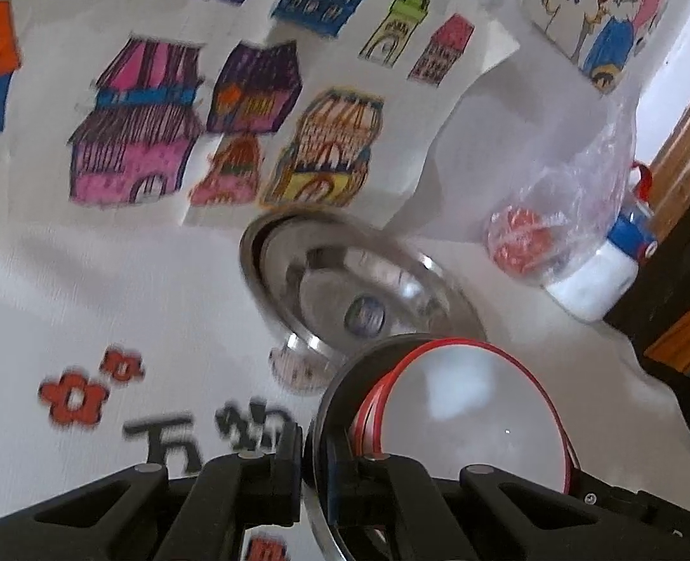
- estimated depth of the spot at pixel column 295, row 110: 298 mm.
- camera-nearest of the spot at pixel column 172, row 335 and the spot at pixel column 499, row 258: The spot at pixel column 172, row 335.
- the spot at pixel column 73, row 59 range from camera: 195 mm.
